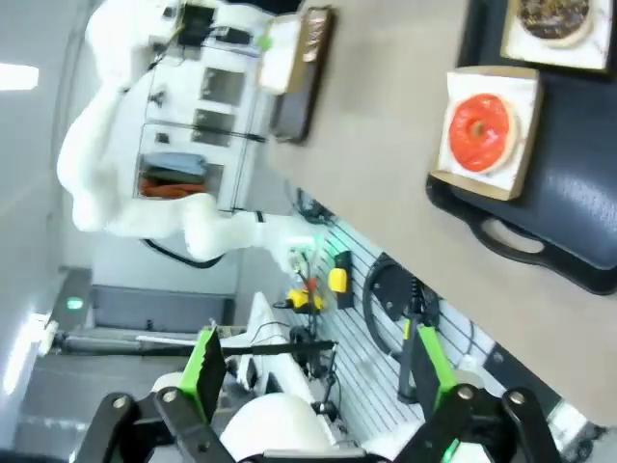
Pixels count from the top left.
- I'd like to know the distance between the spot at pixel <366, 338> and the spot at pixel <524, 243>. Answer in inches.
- The distance is about 21.4 inches.
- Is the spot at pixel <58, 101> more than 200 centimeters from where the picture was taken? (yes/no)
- Yes.
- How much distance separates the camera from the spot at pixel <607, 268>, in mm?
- 234 millimeters.
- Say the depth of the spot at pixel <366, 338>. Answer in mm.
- Looks like 800 millimeters.
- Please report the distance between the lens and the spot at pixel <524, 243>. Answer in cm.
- It's 31.6 centimeters away.
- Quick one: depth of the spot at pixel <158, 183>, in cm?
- 389.2 centimeters or so.
